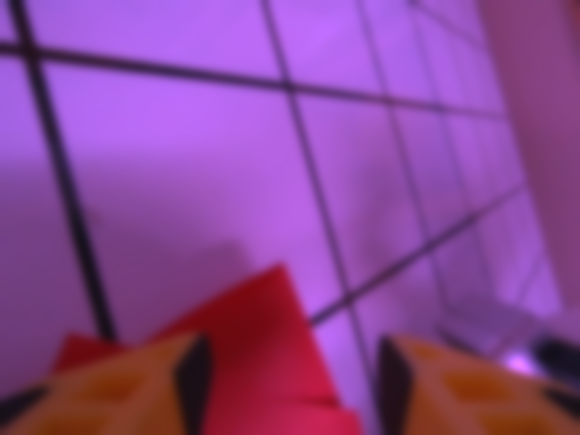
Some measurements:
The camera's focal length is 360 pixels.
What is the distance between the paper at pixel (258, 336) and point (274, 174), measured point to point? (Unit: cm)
6.2 centimetres
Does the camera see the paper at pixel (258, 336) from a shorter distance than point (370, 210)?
yes
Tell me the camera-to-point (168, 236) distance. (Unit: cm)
10.6 centimetres
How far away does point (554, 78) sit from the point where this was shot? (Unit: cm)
53.4 centimetres
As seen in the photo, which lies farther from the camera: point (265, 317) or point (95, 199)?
point (265, 317)
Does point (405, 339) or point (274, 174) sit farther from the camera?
point (274, 174)
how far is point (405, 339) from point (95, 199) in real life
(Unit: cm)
8.6 centimetres
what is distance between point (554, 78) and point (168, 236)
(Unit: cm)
64.8 centimetres
